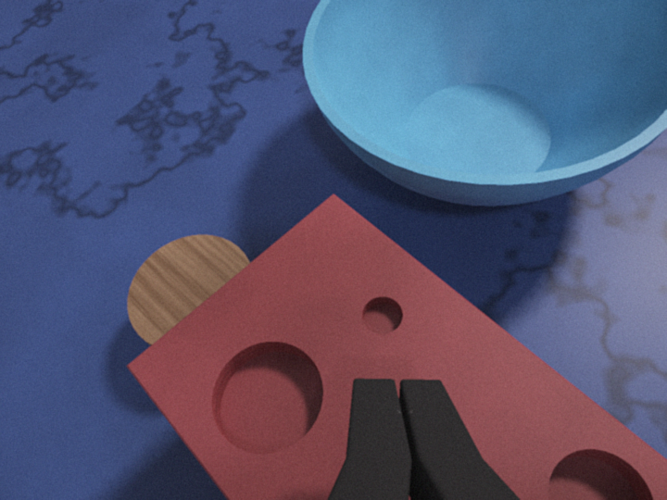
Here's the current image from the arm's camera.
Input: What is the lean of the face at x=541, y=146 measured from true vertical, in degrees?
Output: 90°.
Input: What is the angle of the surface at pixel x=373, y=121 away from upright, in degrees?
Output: 40°.
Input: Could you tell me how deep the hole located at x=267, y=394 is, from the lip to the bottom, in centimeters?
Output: 0.8 centimetres.
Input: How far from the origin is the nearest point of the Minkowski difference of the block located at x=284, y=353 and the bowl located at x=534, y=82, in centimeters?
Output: 2.0 centimetres.
